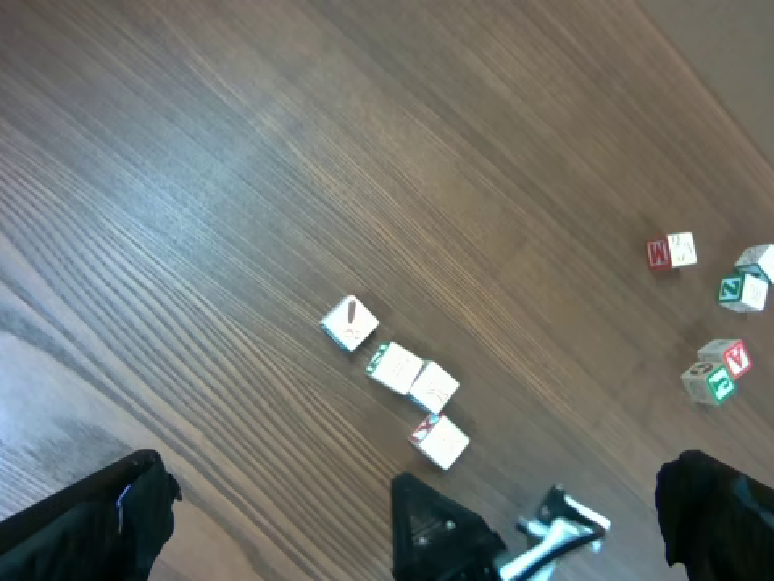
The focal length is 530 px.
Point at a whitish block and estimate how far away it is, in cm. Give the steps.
Location: (441, 441)
Edges: (421, 423), (458, 455)
Size in the image = sqrt((458 - 421)**2 + (455 - 423)**2) = 49 px
Real size ~ 3.8 cm
Depth = focal length * real size / size in the image = 530 * 3.8 / 49 = 41.1 cm
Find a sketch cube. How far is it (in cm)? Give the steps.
Location: (708, 381)
Edges: (692, 399), (724, 367)
Size in the image = sqrt((724 - 692)**2 + (399 - 367)**2) = 45 px
Real size ~ 4.3 cm
Depth = focal length * real size / size in the image = 530 * 4.3 / 45 = 50.6 cm
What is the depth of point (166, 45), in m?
0.39
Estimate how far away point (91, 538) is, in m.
0.07
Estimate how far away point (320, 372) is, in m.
0.40
